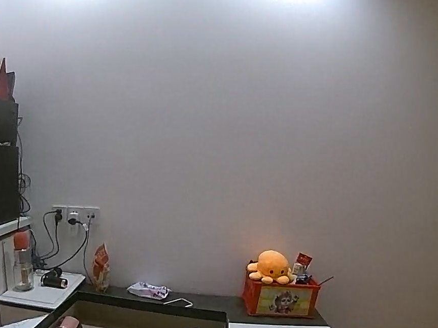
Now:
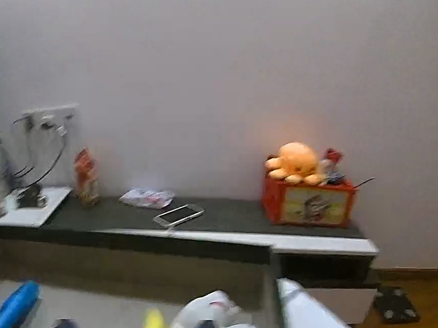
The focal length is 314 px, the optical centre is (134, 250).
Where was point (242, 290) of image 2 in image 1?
out of view
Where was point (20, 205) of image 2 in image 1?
[44, 283]
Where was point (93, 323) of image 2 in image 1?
out of view
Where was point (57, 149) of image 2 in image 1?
[79, 242]
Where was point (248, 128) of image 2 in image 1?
[235, 237]
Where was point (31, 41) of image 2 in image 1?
[69, 146]
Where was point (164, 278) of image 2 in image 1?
[172, 327]
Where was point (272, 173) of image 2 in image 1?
[251, 274]
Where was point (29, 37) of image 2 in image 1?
[67, 142]
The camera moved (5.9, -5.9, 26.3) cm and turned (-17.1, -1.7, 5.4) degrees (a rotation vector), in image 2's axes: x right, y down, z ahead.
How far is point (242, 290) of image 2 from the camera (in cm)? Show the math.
Match in image 1: out of view, so can't triangulate
Depth by eye ≈ 25.8 cm
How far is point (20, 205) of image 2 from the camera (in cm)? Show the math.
Match in image 1: (44, 283)
Lens distortion: too large to triangulate
Depth by eye ≈ 114.2 cm
